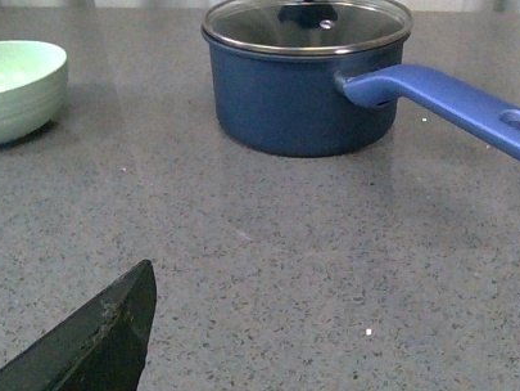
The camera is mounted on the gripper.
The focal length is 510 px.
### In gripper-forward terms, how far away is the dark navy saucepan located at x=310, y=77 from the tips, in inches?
roughly 10.4 in

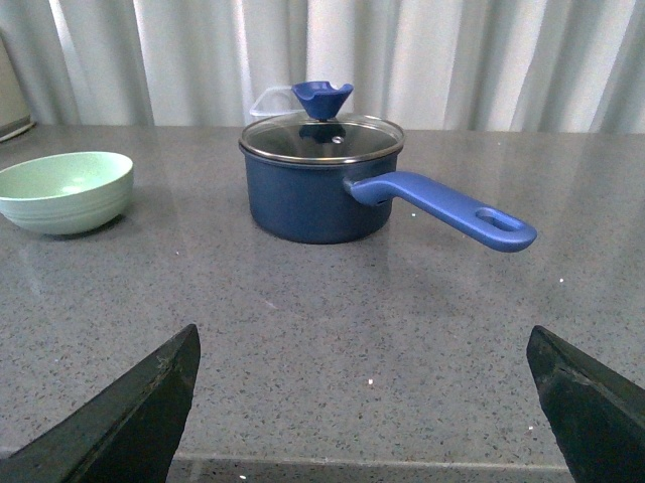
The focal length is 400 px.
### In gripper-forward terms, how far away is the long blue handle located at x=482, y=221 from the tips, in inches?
roughly 5.4 in

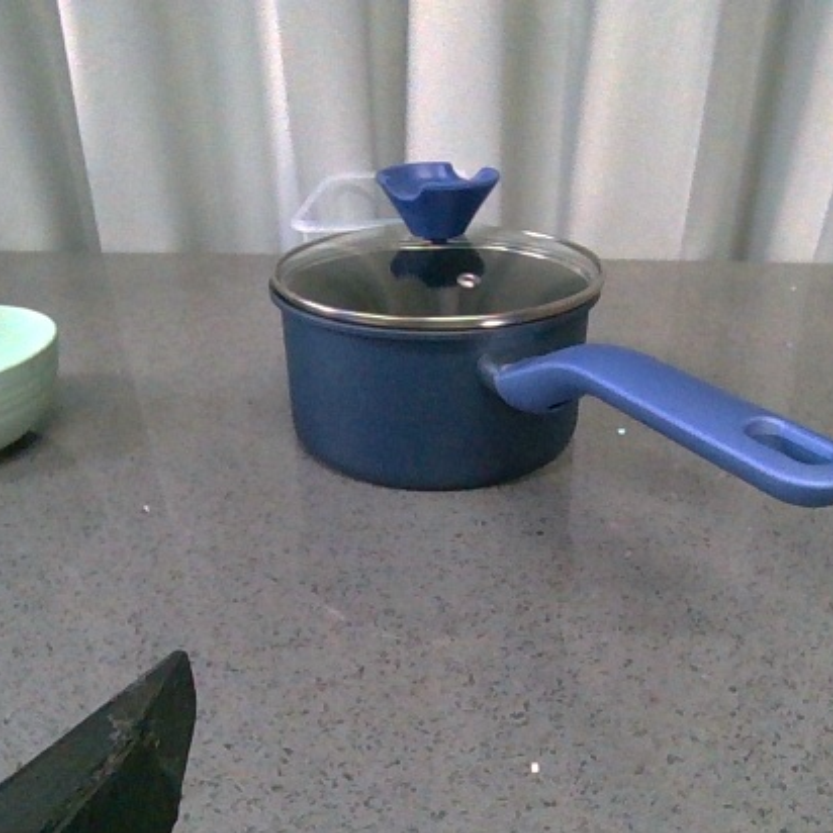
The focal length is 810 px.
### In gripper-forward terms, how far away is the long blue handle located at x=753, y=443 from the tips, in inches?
roughly 5.4 in

